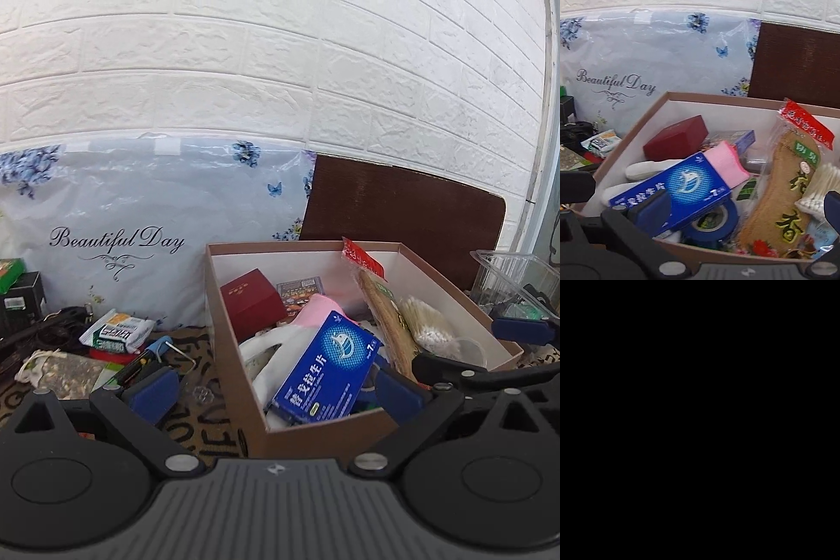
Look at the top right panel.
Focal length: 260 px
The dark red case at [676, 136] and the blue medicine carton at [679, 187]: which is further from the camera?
The dark red case
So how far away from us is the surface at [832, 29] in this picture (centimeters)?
About 34.2 cm
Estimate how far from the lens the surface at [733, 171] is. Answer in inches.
About 11.4 in
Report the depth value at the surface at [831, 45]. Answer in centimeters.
About 32.3 cm
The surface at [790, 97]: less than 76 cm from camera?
Yep
